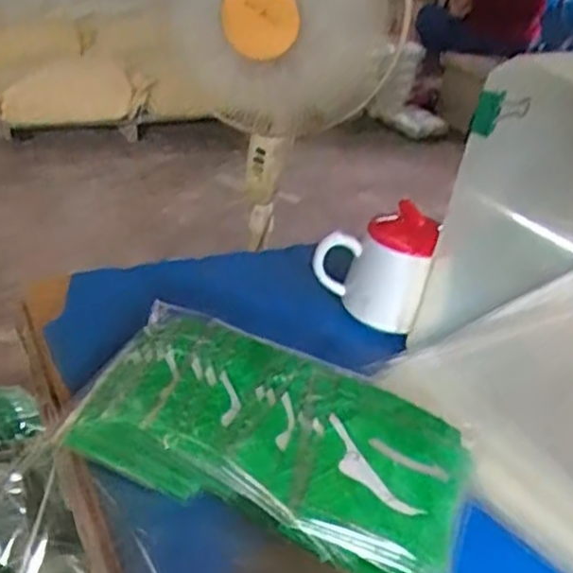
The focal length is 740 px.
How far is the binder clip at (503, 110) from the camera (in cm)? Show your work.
Opposite edges: (472, 113), (527, 113)
Real size ≈ 4.1 cm
Size in the image = 527 − 472 = 55 px
Depth = focal length × real size / size in the image = 740 × 4.1 / 55 = 55.2 cm
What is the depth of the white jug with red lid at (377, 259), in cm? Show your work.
Opposite edges: (406, 198), (369, 327)
Real size ≈ 12.5 cm
Size in the image = √((406 − 369)² + (327 − 198)²) = 134 px
Depth = focal length × real size / size in the image = 740 × 12.5 / 134 = 69.0 cm
